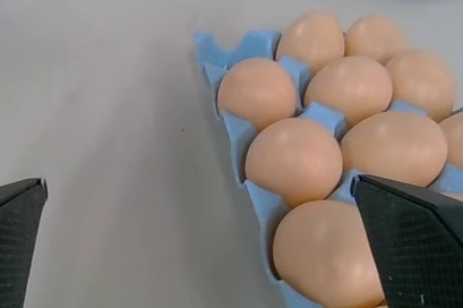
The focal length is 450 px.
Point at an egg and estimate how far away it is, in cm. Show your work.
Pixel: (292, 159)
Edges: (258, 135), (335, 185)
Apparent size = sqrt((335 - 258)**2 + (185 - 135)**2) = 92 px
Physical size ~ 3.8 cm
Distance from the camera = focal length * physical size / apparent size = 450 * 3.8 / 92 = 18.6 cm
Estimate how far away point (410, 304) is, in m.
0.079
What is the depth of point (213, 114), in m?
0.271
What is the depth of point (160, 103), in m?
0.274
